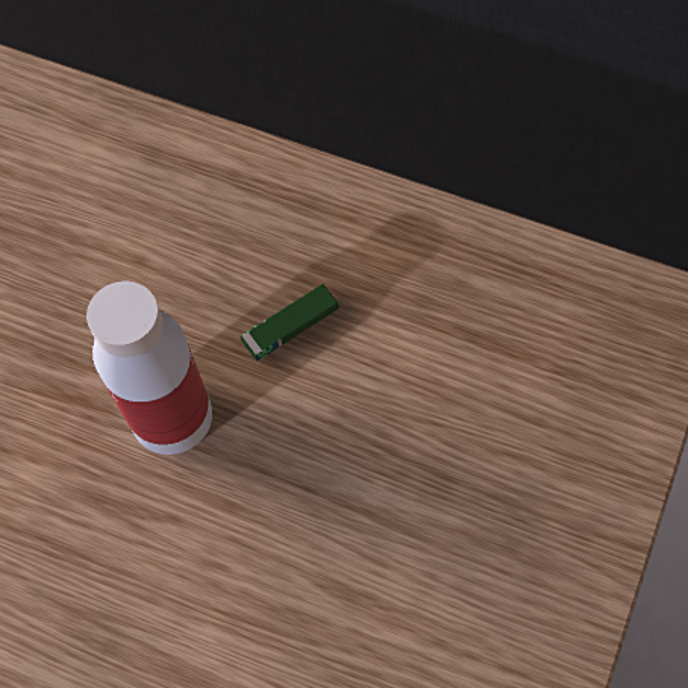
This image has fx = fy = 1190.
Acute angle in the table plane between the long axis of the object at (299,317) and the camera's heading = 60 degrees
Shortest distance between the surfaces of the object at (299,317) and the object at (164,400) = 3.1 cm
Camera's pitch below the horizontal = 65 degrees
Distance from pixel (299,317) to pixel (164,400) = 10.8 cm
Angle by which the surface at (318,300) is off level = 0 degrees
